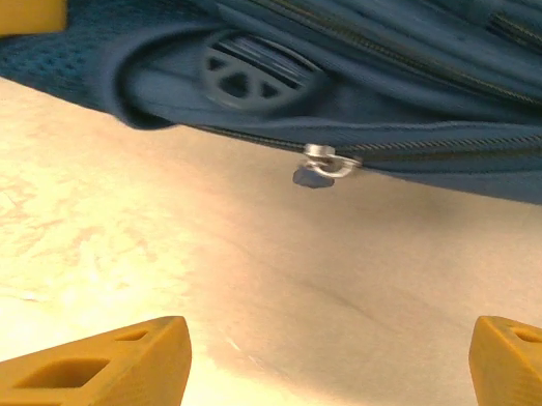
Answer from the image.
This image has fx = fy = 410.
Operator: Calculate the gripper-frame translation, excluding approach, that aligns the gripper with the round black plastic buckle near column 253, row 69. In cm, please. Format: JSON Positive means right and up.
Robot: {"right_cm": -2.1, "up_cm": 5.2}
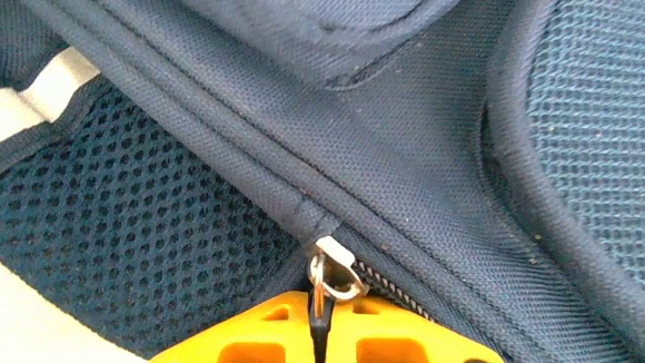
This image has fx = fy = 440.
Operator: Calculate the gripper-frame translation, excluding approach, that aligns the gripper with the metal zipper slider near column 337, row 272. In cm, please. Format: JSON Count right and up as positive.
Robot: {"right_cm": 0.4, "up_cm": 1.5}
